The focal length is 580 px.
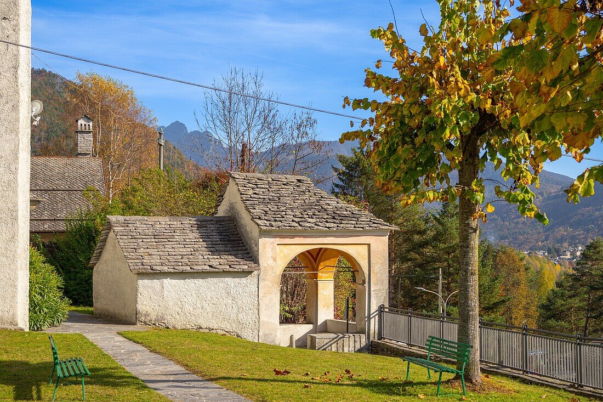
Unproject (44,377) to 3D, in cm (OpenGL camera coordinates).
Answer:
(-418, -287, -951)

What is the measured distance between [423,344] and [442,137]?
9.36m

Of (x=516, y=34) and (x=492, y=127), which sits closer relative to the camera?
(x=516, y=34)

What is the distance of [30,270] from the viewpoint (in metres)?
15.4

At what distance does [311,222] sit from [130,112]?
39323 millimetres

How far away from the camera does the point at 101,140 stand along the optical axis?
5153 cm

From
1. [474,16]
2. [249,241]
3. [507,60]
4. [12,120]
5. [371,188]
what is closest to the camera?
[507,60]

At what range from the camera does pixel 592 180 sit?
163 inches

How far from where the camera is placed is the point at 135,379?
9586 mm

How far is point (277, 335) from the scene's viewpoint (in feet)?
57.5

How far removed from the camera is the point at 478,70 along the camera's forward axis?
8797mm

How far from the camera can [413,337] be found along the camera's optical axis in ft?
54.4

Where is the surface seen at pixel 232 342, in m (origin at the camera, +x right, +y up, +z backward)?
(-1.71, -3.51, -14.51)

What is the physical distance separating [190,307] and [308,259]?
6345 millimetres

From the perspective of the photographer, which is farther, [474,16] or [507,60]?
[474,16]

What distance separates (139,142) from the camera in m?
52.3

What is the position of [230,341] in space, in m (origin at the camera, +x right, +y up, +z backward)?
(-1.77, -3.51, -14.57)

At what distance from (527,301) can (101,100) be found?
184 feet

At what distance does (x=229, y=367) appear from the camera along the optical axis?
10758mm

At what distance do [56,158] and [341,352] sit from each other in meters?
29.3

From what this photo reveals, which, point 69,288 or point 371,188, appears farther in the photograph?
point 371,188

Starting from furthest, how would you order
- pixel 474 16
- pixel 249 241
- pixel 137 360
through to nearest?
pixel 249 241 → pixel 137 360 → pixel 474 16

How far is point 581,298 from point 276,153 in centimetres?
3085
